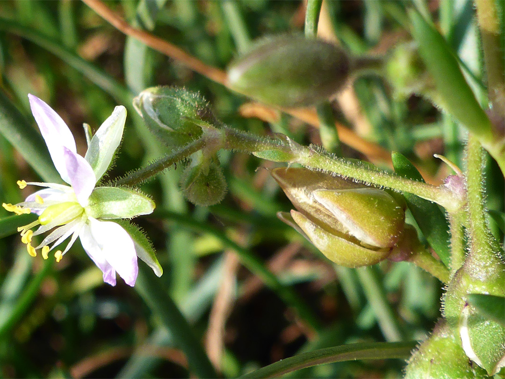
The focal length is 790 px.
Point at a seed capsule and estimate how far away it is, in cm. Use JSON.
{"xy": [342, 215], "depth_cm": 3.4}
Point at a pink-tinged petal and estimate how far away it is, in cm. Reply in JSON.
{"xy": [52, 133], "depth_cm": 3.6}
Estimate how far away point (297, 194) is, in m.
0.04
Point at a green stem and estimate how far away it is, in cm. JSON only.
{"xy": [335, 165], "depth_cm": 3.3}
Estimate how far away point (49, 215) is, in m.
0.04
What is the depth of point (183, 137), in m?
0.04
